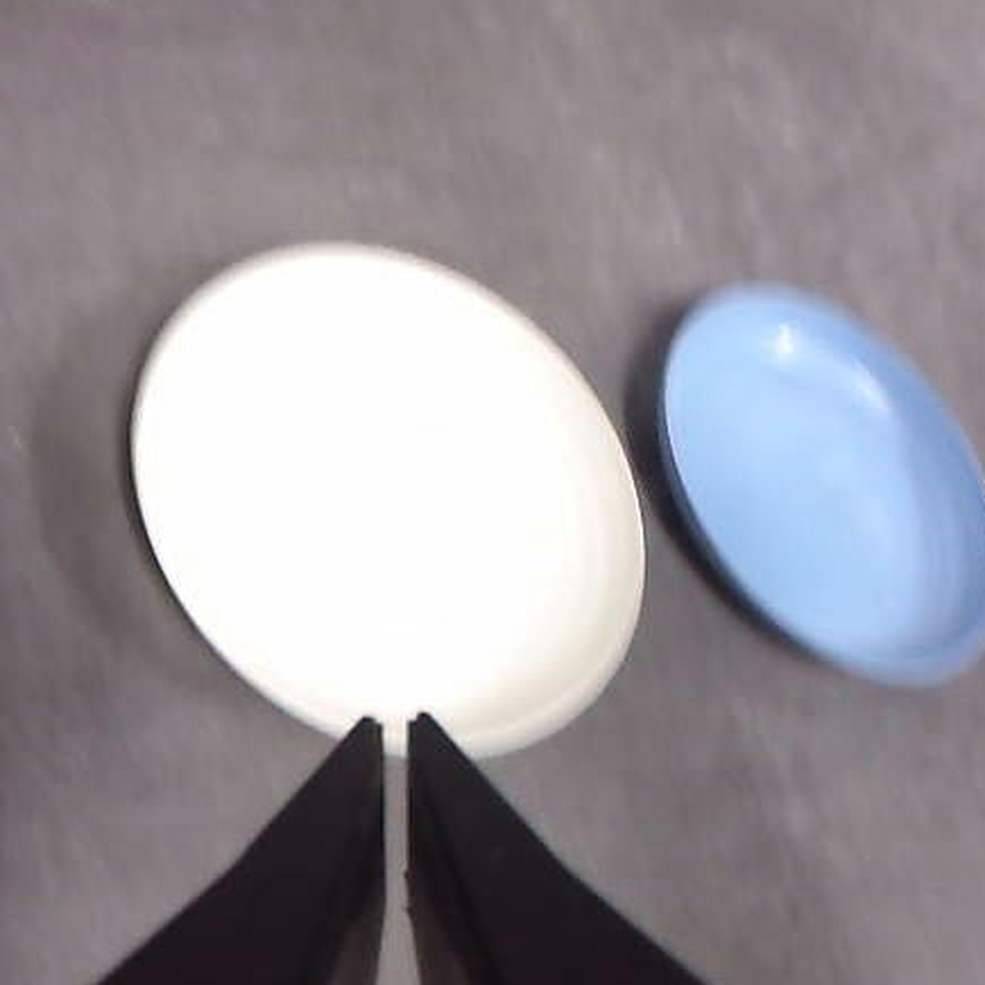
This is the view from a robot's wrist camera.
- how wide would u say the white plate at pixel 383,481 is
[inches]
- 8.0 inches
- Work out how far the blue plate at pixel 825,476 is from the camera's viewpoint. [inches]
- 19.8 inches
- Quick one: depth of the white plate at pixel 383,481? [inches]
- 15.5 inches
